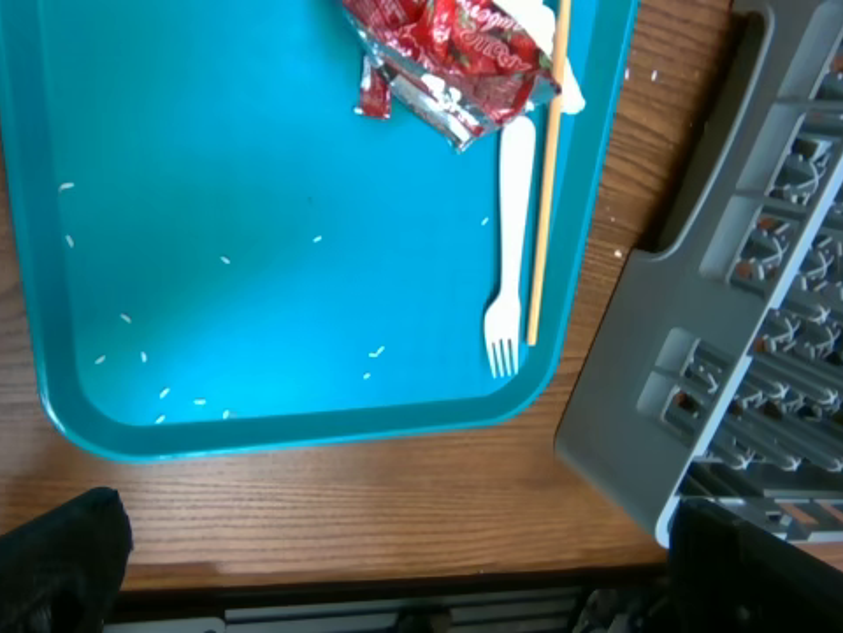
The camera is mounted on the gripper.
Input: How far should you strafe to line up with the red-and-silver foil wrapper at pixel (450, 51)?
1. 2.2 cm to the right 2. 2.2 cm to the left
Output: 1. 2.2 cm to the right
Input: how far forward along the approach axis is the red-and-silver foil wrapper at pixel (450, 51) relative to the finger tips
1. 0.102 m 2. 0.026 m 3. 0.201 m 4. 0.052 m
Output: 3. 0.201 m
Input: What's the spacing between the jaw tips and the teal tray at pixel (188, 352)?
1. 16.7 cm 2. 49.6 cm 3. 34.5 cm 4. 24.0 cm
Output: 4. 24.0 cm
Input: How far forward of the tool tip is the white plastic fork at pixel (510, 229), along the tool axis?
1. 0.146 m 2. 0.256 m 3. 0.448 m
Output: 2. 0.256 m
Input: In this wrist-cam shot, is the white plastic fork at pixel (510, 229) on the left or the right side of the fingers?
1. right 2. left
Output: 1. right
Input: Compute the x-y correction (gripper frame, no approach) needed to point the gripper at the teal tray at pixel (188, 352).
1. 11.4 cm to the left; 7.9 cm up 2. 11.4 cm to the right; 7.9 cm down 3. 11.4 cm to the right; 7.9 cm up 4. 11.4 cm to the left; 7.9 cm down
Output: 4. 11.4 cm to the left; 7.9 cm down
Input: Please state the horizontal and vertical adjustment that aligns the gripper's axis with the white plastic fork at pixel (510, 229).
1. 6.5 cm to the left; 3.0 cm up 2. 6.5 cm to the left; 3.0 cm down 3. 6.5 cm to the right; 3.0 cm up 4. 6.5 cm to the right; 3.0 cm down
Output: 4. 6.5 cm to the right; 3.0 cm down
